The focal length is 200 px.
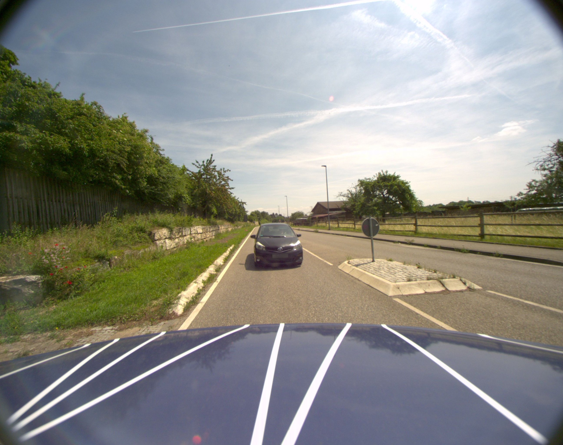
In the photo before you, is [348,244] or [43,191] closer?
[43,191]

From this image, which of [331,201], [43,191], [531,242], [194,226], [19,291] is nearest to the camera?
[19,291]

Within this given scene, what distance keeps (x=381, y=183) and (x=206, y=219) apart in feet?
83.5

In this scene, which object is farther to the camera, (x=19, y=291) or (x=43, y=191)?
(x=43, y=191)

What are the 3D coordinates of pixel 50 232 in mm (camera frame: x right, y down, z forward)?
(-7122, 233, 6075)

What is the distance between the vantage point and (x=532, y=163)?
18778 mm

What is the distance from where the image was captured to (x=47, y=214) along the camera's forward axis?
604 cm

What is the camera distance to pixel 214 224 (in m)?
21.4

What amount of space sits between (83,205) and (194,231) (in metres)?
6.49

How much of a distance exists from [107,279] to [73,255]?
1334 mm

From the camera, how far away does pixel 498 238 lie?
30.1 ft

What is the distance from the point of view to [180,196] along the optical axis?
13905 millimetres

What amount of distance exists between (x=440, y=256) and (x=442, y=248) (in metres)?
1.50

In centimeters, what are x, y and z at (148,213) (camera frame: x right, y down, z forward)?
(-689, -55, 1013)

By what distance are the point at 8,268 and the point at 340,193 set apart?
42652mm

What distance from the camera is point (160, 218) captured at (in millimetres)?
10369

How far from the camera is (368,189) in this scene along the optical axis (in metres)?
29.7

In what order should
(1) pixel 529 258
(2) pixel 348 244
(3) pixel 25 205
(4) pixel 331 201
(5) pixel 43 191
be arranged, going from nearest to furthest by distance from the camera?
(3) pixel 25 205, (5) pixel 43 191, (1) pixel 529 258, (2) pixel 348 244, (4) pixel 331 201

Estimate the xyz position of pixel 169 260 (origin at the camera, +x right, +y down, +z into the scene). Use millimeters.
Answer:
(-4555, 1447, 7989)

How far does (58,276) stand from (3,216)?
293 centimetres

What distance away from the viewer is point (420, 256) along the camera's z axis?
8.38 m

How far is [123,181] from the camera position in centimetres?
814
